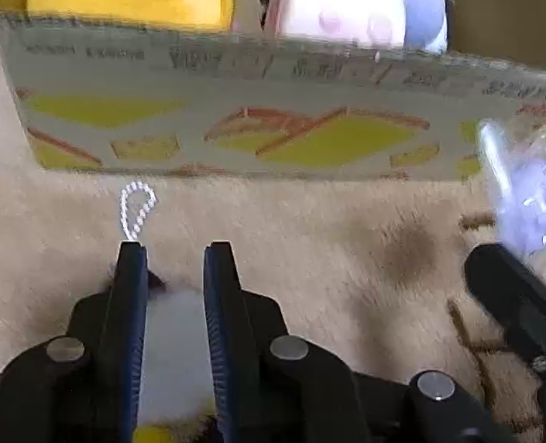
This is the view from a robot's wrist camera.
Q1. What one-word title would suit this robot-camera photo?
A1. Gripper

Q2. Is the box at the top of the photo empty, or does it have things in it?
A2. The box has things in it.

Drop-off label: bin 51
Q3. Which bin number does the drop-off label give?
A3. The label gives bin 51.

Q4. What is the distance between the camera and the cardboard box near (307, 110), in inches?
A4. Looks like 6.6 in.

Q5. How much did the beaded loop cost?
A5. The photo can't show what it cost, so I can't tell.

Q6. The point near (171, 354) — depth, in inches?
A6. Looks like 7.8 in.

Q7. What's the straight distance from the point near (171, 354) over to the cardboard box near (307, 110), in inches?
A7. 4.6 in

